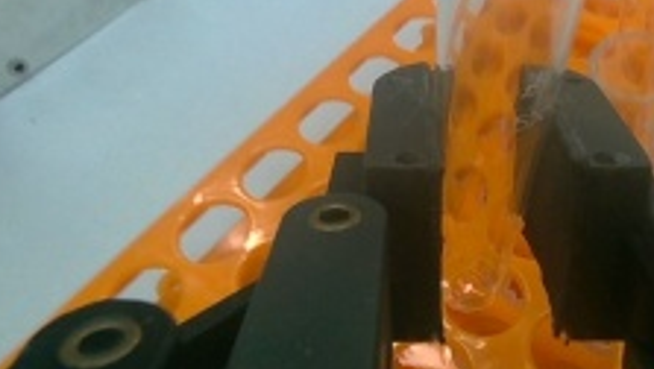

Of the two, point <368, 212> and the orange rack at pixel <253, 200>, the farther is the orange rack at pixel <253, 200>.
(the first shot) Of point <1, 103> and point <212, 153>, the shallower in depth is point <212, 153>.
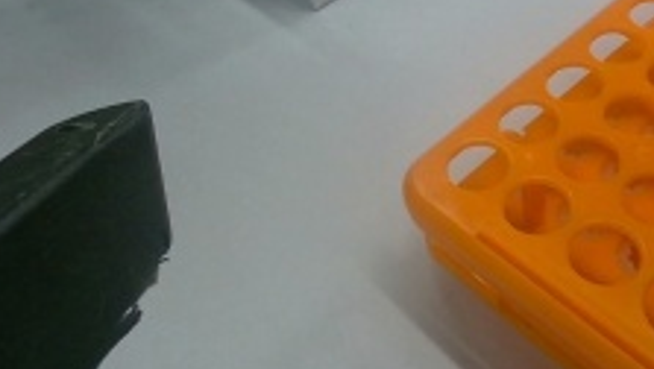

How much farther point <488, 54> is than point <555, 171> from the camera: 110 mm.
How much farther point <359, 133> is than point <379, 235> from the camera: 36 mm.
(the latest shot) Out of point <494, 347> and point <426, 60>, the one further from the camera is point <426, 60>.
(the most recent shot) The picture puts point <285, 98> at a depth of 300 mm.
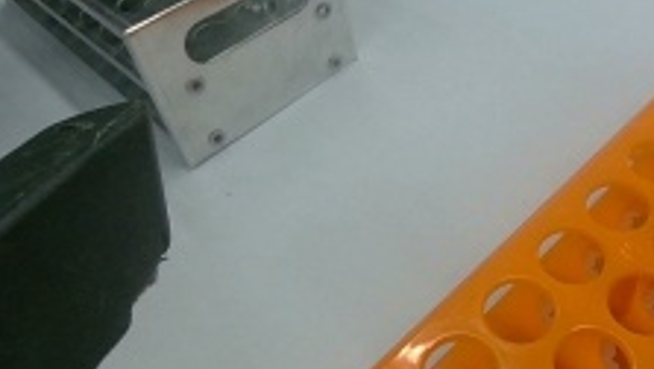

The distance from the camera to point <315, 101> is 314 mm.
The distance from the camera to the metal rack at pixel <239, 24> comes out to 284 mm.
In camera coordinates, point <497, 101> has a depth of 287 mm.
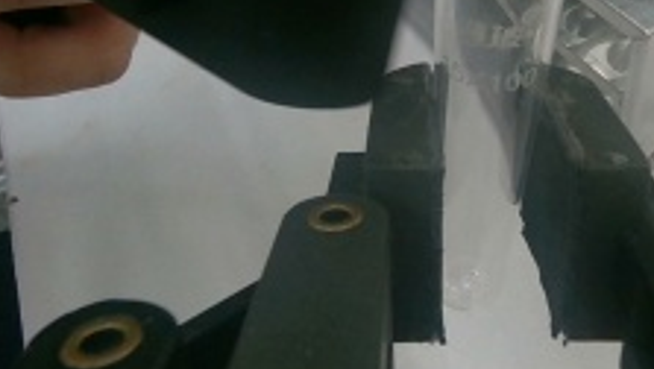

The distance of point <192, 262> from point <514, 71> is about 194 mm.
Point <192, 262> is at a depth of 249 mm.
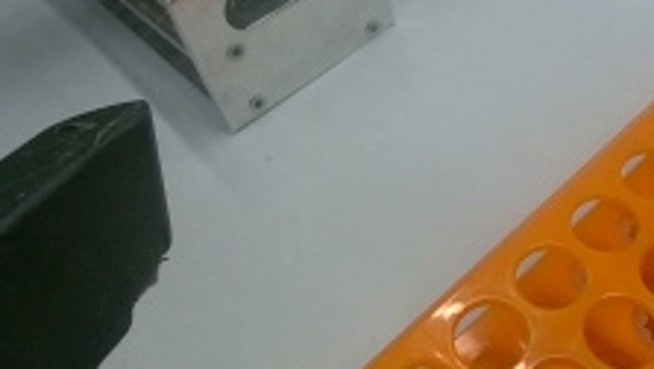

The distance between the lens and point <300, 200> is 267 mm.
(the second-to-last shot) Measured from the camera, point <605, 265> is 76 mm away.
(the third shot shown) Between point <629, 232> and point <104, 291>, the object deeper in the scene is point <629, 232>.
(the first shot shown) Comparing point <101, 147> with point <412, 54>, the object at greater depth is point <101, 147>.
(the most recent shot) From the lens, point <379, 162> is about 269 mm away.
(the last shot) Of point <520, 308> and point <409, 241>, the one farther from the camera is point <409, 241>.
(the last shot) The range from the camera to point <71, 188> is 72 mm.
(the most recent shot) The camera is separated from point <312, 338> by 226 mm.
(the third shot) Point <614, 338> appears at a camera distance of 150 mm.
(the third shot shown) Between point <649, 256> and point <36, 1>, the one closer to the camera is point <649, 256>.
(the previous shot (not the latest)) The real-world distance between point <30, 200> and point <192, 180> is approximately 69 mm.
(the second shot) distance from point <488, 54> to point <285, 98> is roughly 96 mm
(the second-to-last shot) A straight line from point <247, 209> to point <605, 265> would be 192 mm long.
